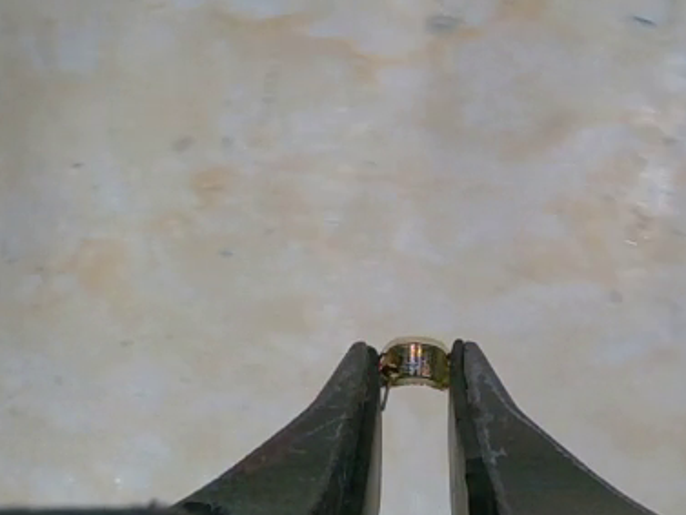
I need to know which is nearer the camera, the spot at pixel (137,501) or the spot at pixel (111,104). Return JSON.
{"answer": "spot at pixel (111,104)"}
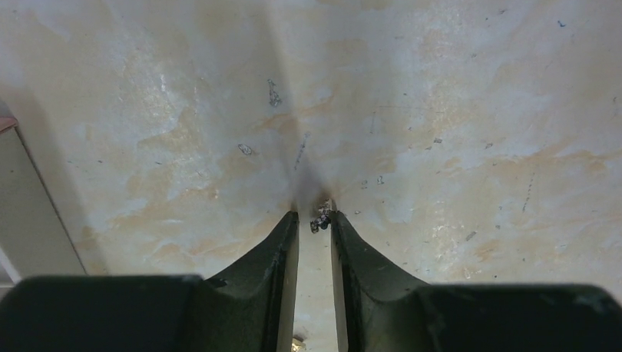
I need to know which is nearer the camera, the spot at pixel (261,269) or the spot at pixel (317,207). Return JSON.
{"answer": "spot at pixel (261,269)"}
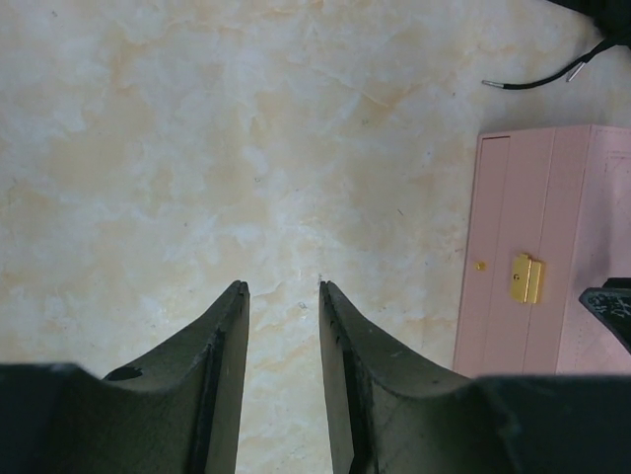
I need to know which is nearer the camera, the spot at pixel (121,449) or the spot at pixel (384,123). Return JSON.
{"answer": "spot at pixel (121,449)"}
